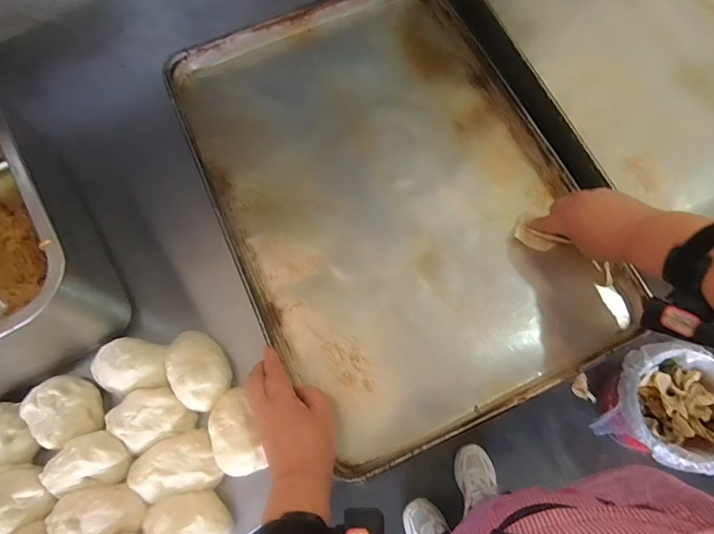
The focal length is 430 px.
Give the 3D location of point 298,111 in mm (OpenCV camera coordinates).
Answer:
(-77, -213, 613)

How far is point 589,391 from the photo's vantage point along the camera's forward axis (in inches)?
45.97

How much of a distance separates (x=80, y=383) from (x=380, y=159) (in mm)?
439

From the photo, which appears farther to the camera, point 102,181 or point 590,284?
point 102,181

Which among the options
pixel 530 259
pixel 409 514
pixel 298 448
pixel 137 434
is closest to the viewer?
pixel 298 448

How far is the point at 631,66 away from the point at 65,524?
820mm

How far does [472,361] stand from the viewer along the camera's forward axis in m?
0.47

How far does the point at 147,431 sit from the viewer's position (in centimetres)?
44.9

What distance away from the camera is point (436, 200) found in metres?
0.54

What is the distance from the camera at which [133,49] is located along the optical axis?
28.24 inches

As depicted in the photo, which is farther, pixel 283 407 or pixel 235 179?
pixel 235 179

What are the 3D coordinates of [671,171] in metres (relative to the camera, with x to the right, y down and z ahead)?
(0.381, -0.115, 0.490)

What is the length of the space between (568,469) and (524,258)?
0.92 metres

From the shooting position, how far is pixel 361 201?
1.835ft

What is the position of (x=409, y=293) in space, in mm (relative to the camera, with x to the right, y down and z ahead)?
(65, 33, 508)

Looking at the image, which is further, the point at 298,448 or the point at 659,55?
the point at 659,55

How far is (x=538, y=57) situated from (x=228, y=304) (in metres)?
0.57

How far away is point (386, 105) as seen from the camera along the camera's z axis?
60.3 centimetres

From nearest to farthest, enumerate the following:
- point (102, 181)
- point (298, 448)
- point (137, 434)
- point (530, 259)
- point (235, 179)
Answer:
point (298, 448) → point (137, 434) → point (530, 259) → point (235, 179) → point (102, 181)

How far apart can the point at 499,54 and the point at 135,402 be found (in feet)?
1.97

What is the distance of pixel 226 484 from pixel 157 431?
9.2 centimetres

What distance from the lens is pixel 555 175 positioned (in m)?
0.52

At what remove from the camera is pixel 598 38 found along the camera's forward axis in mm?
565
